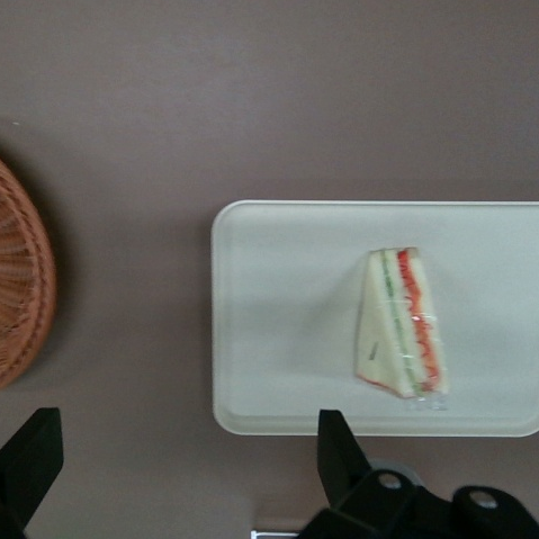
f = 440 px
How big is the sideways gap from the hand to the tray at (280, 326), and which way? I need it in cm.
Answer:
Close to 7.2 cm to the right.
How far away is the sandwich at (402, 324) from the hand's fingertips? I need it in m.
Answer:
Looks like 0.285 m.
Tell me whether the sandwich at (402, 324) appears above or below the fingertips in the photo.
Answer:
In the photo, the sandwich at (402, 324) is above the fingertips.
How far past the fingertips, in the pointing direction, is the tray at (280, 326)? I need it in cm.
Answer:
29.9 cm more.
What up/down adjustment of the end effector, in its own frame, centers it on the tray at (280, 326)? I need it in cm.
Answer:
The up/down move of the end effector in its own frame that lines it up with the tray at (280, 326) is 5.4 cm down.
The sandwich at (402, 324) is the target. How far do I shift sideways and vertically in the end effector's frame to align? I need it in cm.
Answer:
The gripper should go 17.2 cm to the right and 3.0 cm down.
